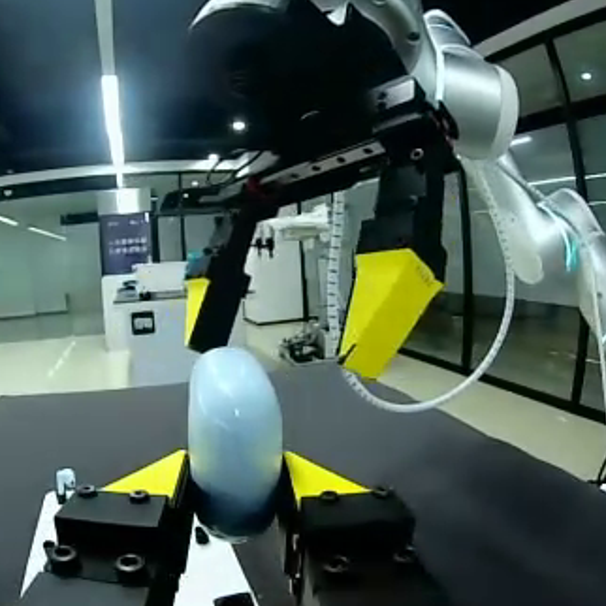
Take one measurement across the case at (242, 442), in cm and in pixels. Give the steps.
Physical size: about 2.4 cm
Opposite edges: (189, 442), (281, 442)
Apparent size = 281 - 189 = 92 px
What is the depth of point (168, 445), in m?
0.462
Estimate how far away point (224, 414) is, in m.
0.096
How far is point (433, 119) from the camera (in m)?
0.119
